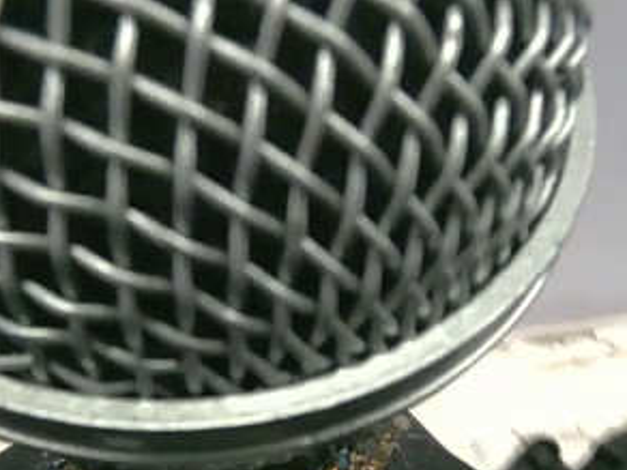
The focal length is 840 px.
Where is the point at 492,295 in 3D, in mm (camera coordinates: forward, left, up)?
(67, -14, -5)

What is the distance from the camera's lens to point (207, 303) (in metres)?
0.058

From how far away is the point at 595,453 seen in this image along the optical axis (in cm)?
37.7

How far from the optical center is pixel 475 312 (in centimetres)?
6.7

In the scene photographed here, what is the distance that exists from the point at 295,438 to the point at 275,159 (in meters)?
0.022

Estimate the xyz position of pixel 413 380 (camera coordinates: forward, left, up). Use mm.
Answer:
(65, -8, -11)

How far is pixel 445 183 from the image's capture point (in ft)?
0.201

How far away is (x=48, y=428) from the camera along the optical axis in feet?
0.196

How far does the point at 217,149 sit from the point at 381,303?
17mm

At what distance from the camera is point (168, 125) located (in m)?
0.054

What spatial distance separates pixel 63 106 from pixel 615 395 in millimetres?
664

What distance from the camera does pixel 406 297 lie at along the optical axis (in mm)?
63

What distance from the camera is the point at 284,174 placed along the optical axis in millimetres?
56

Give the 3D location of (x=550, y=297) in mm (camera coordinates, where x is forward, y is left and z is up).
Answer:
(672, -187, -50)

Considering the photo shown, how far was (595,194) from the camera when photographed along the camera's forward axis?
59.7cm

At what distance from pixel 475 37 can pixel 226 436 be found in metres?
0.033

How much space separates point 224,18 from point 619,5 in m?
0.475

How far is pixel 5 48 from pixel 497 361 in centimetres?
63.7
